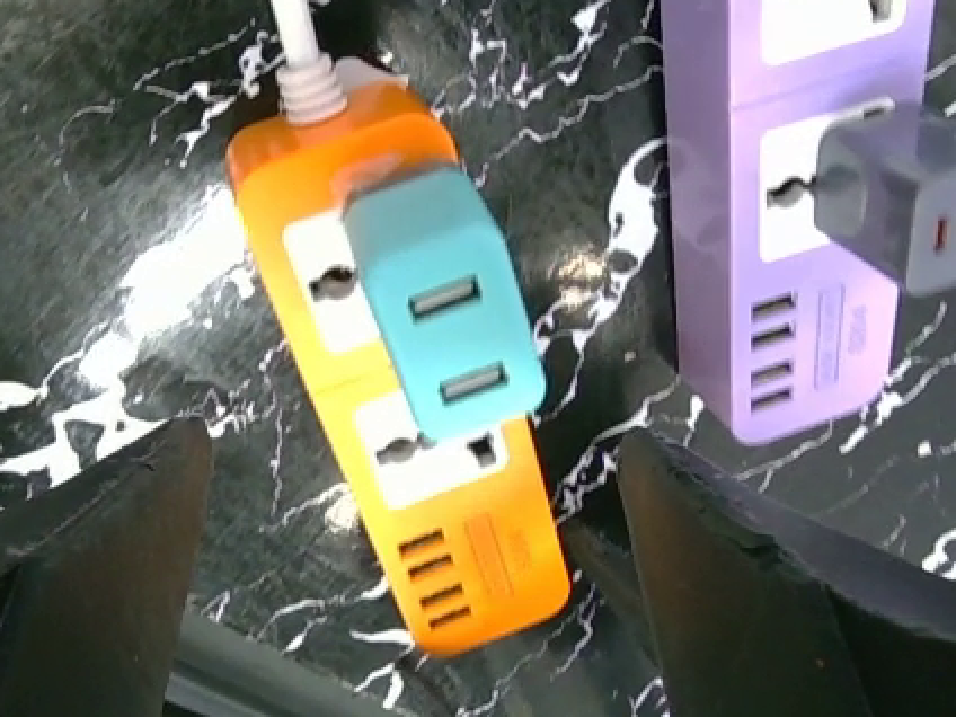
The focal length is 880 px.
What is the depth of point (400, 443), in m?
0.220
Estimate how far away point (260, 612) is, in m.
0.275
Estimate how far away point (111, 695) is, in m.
0.105
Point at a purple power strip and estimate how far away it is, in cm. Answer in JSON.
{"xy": [788, 37], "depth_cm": 18.4}
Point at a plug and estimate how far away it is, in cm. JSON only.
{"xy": [923, 192], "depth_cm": 17.4}
